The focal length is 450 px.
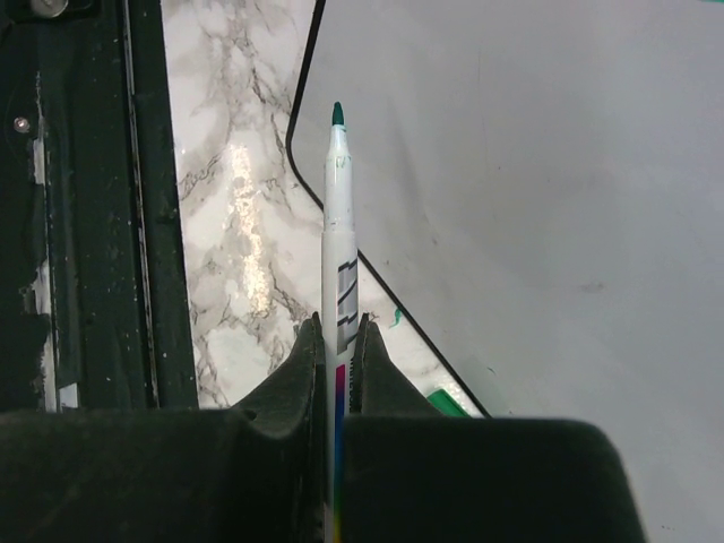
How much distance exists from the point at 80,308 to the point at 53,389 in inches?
2.27

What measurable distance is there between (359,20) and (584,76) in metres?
0.11

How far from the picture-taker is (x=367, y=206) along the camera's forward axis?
0.28 metres

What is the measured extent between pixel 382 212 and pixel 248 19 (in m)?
0.20

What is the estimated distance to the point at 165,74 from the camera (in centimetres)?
34.1

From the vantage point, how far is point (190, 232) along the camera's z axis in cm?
31.8

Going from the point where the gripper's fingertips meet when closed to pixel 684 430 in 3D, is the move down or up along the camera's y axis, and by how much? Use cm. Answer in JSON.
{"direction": "down", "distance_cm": 4.5}

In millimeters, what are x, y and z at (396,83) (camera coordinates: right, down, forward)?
(14, -88, 204)

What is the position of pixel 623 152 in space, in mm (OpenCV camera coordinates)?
(83, -39, 142)

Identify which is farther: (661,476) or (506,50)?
(661,476)

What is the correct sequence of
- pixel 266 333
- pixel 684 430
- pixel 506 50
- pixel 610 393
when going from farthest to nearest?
pixel 266 333 → pixel 610 393 → pixel 684 430 → pixel 506 50

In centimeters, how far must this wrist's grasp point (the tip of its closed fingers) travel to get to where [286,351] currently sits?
16.4

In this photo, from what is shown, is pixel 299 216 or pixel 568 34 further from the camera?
pixel 299 216

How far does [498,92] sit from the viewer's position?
0.547 feet

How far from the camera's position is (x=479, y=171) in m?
0.19

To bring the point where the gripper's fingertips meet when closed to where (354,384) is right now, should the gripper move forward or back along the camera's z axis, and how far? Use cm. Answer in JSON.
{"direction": "back", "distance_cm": 5.7}

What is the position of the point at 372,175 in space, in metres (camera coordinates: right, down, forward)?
(0.004, -0.057, 0.257)

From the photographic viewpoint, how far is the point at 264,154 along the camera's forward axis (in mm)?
324

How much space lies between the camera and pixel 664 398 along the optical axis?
7.08 inches

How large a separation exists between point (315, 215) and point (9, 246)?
0.731ft

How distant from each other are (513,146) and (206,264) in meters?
0.23

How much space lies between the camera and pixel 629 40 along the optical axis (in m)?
0.12

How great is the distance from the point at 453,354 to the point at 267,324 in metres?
0.13

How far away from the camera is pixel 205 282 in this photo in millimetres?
312

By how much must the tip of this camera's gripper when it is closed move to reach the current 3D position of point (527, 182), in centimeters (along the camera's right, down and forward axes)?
(7.1, -5.6, 2.8)

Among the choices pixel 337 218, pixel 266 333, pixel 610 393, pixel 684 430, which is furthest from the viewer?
pixel 266 333
